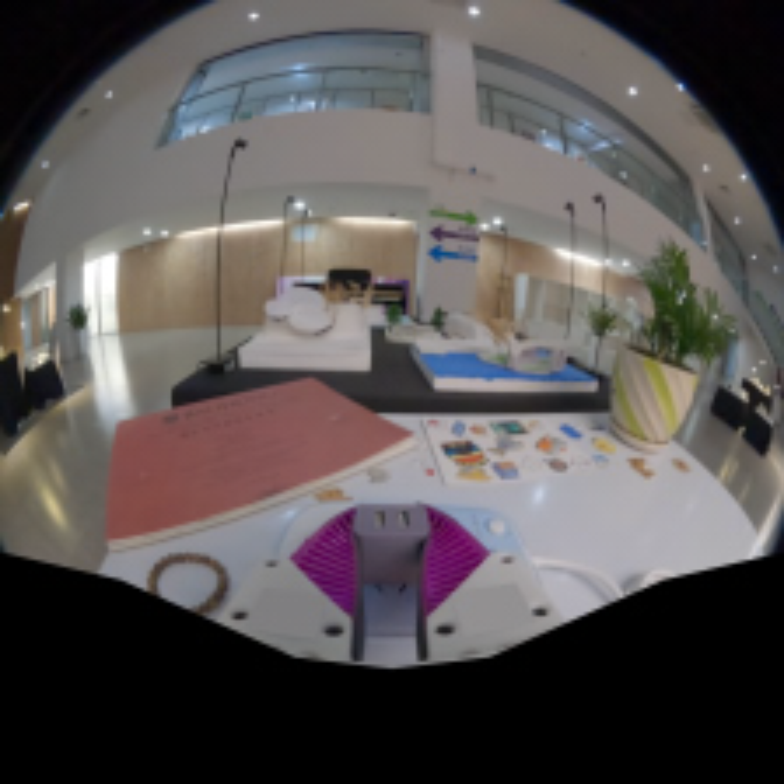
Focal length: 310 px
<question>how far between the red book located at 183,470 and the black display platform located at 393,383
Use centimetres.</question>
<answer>46.9</answer>
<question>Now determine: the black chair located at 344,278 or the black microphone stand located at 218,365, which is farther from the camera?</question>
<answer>black chair</answer>
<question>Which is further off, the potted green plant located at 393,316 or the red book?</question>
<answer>potted green plant</answer>
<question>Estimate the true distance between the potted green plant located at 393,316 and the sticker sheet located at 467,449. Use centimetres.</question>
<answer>85.7</answer>
